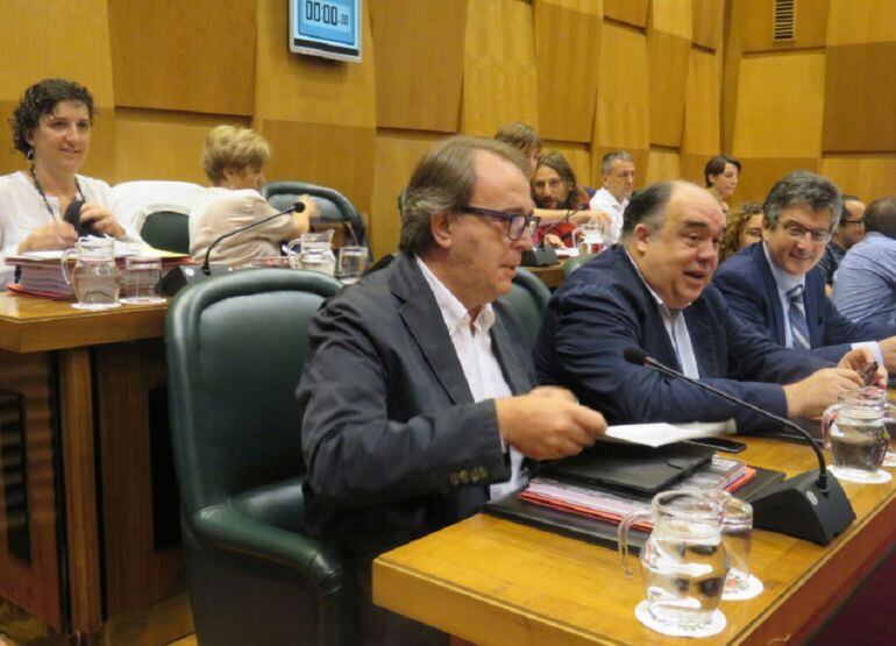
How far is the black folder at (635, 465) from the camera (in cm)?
125.5
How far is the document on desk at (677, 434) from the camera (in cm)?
130.5
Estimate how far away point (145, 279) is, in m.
2.031
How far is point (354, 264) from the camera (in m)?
2.586
